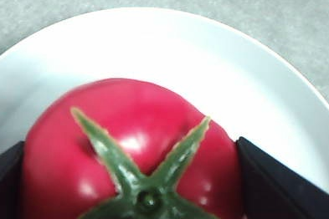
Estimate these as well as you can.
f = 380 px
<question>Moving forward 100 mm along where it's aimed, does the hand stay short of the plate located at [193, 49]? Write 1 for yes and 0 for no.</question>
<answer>0</answer>
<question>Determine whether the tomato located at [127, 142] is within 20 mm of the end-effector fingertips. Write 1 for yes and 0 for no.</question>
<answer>1</answer>
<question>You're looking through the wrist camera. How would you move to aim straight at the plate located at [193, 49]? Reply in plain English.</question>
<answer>You'd go 30 mm to the right and 6 mm up.</answer>
